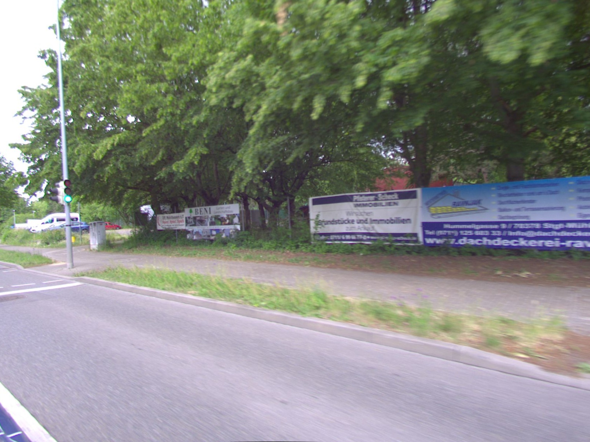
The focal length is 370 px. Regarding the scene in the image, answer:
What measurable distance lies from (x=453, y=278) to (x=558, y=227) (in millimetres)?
2944

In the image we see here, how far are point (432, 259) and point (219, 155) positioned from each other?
30.2 ft

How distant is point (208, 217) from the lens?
54.6 feet

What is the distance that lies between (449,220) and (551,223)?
2197 mm

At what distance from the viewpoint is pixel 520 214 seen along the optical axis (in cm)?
906

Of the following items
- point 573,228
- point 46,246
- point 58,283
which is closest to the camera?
point 573,228

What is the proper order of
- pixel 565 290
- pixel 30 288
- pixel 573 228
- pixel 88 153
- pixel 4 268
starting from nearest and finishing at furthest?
pixel 565 290, pixel 573 228, pixel 30 288, pixel 88 153, pixel 4 268

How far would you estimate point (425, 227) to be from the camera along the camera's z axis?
34.4 ft

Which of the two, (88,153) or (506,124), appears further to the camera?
(88,153)

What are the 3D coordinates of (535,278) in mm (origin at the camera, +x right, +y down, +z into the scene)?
(4669, 1089, 7441)

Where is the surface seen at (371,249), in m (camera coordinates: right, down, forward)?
(2.35, 0.86, 11.50)

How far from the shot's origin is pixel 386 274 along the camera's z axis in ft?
28.9

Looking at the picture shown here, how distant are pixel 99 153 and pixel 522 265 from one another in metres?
14.2

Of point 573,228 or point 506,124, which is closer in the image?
point 573,228

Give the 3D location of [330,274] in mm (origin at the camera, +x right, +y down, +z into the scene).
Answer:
(838, 1271, 8948)

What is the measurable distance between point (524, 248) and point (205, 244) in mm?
12534

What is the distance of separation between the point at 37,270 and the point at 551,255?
16728mm

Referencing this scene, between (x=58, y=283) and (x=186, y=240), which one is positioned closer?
(x=58, y=283)

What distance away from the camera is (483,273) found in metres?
7.99

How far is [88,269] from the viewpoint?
13.0 m

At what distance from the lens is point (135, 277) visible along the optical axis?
9.83 metres

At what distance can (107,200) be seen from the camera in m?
22.8

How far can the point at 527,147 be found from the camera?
8.45 m
